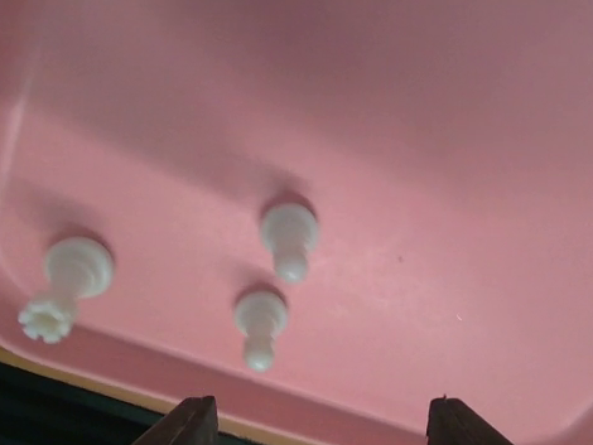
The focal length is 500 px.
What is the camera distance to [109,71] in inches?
4.57

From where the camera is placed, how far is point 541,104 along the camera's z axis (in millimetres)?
122

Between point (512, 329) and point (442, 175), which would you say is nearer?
point (442, 175)

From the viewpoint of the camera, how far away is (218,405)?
0.15 metres

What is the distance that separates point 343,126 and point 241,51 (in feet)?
0.10

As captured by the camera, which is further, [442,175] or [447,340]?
[447,340]

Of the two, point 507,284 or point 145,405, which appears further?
point 145,405

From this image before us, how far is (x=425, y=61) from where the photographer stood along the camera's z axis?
0.12m

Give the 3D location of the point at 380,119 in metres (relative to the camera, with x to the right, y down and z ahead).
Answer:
(0.021, -0.025, 0.123)

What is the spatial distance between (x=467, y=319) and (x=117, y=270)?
0.11m

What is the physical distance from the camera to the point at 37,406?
0.17 metres

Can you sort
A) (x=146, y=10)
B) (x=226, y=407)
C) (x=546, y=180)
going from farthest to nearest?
(x=226, y=407) > (x=546, y=180) > (x=146, y=10)

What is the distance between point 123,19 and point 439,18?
0.07 metres

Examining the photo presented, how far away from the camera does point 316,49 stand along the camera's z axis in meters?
0.12

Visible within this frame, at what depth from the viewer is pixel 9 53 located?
0.363 ft

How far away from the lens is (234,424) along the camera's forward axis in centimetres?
17.3

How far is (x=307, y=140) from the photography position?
0.12m

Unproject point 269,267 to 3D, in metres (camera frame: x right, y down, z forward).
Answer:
(-0.008, 0.013, 0.142)

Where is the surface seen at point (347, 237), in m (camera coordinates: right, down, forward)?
(0.014, 0.004, 0.138)

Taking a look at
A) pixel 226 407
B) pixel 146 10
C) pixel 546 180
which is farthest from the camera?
pixel 226 407

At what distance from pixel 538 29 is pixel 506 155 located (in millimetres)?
31

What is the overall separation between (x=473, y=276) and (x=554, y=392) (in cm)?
6.4

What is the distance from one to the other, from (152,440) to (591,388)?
16.3 centimetres
